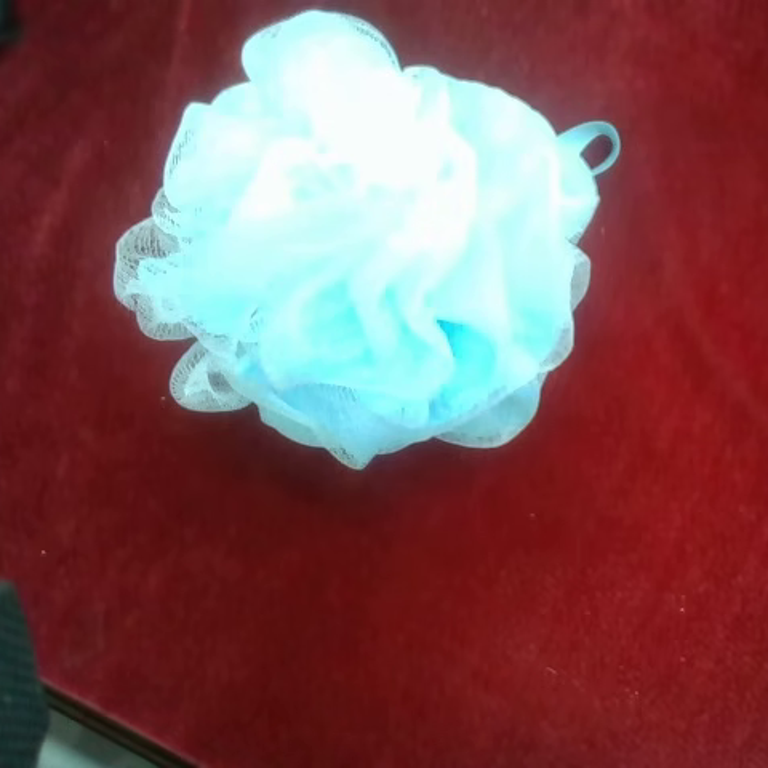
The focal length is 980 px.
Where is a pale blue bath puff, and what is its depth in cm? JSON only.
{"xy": [368, 240], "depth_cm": 26.8}
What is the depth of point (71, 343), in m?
0.380
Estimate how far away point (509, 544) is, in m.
0.338
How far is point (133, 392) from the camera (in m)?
0.371
